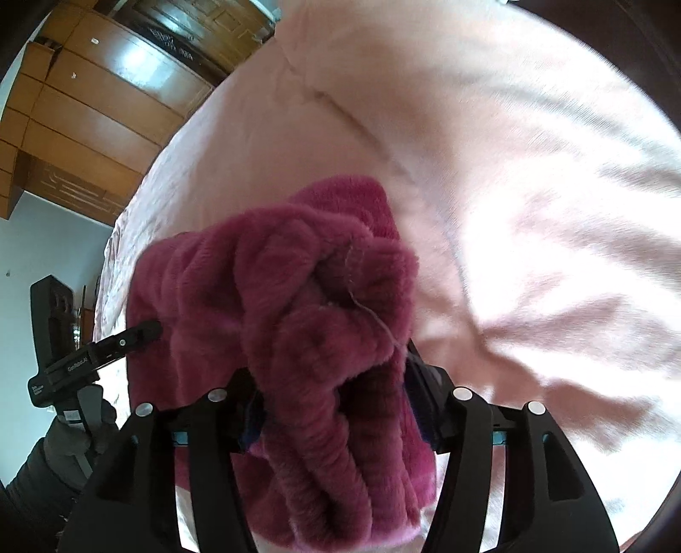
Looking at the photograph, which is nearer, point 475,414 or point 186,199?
point 475,414

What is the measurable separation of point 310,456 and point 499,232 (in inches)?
6.20

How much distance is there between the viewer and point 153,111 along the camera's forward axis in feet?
5.323

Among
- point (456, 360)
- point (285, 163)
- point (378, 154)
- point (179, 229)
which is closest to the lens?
point (456, 360)

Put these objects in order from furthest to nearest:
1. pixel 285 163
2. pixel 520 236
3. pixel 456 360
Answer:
pixel 285 163
pixel 456 360
pixel 520 236

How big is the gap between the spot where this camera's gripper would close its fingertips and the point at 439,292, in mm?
89

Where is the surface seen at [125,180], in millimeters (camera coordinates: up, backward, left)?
(1091, -2009, 2336)

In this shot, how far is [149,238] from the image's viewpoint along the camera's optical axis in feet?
2.051

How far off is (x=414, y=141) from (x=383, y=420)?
0.674 feet

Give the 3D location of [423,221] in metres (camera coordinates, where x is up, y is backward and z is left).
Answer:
(0.042, -0.180, -0.062)

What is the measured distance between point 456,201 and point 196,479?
0.632 ft

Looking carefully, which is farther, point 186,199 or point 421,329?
point 186,199

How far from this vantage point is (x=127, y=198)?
219.4 centimetres

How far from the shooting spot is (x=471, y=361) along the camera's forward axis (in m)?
0.157

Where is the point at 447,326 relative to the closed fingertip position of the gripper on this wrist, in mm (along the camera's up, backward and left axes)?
(3, -43, -76)

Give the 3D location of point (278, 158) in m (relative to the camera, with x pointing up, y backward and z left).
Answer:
(0.145, -0.284, 0.070)

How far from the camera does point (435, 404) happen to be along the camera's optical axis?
75mm

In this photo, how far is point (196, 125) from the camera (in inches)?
30.38

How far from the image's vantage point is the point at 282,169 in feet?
0.903

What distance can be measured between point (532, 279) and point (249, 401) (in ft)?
0.538

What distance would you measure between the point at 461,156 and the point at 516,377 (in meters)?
0.161

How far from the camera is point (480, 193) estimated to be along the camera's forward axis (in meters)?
0.148

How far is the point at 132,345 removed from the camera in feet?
0.557

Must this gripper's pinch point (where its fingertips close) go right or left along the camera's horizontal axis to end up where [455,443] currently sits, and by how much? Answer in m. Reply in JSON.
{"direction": "right", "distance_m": 0.033}

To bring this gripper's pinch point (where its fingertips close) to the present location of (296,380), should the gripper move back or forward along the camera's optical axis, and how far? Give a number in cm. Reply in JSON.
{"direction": "back", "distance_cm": 5.3}

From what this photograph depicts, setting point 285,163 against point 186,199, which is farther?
point 186,199

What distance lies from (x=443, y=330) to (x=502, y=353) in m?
0.047
